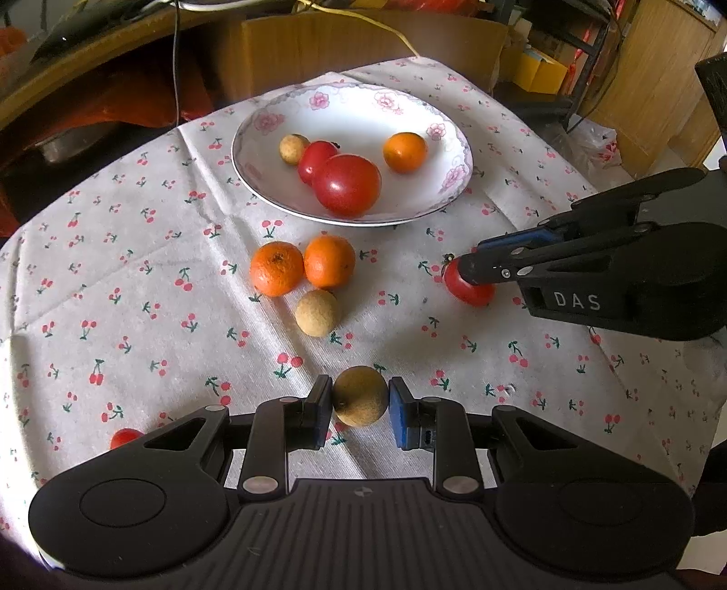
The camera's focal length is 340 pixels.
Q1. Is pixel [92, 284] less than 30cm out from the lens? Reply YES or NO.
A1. YES

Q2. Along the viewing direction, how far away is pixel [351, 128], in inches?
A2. Somewhere near 10.7in.

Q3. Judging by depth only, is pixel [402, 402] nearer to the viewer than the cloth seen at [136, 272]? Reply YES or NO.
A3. YES

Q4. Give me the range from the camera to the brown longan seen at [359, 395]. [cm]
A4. Roughly 13.8cm.

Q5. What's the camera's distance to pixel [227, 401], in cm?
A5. I'd estimate 16.9cm.

